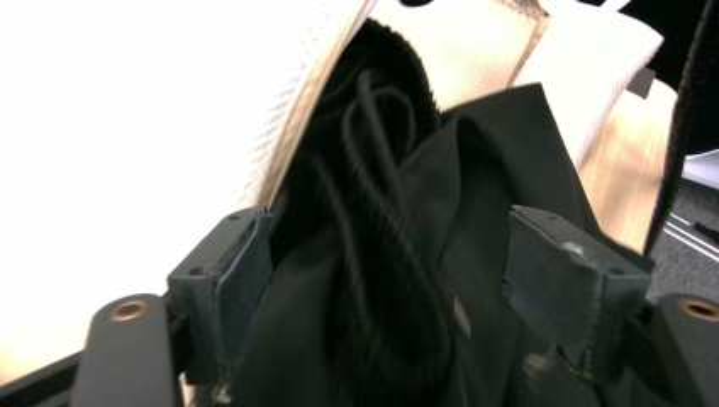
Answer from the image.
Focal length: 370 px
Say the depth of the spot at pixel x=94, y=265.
193 mm
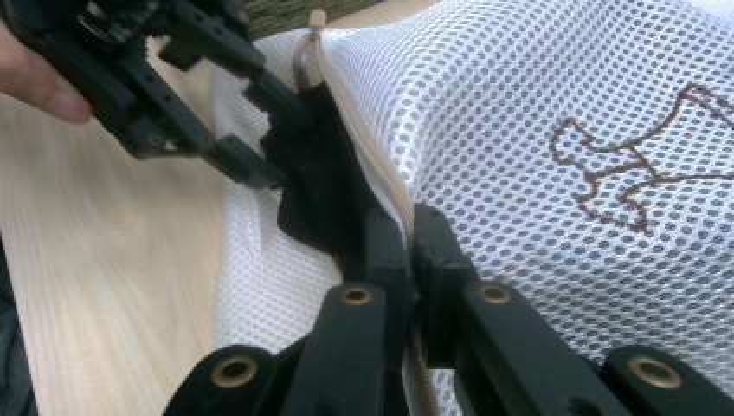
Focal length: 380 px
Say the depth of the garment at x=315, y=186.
174 mm
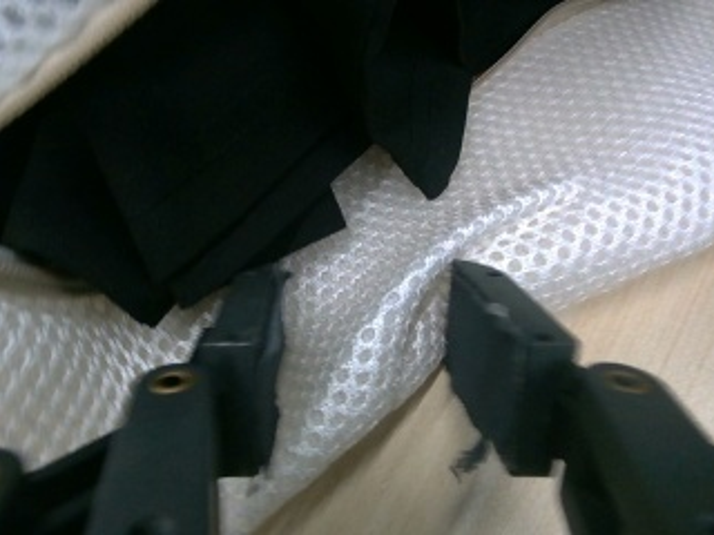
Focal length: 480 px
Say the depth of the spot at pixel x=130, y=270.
92 mm
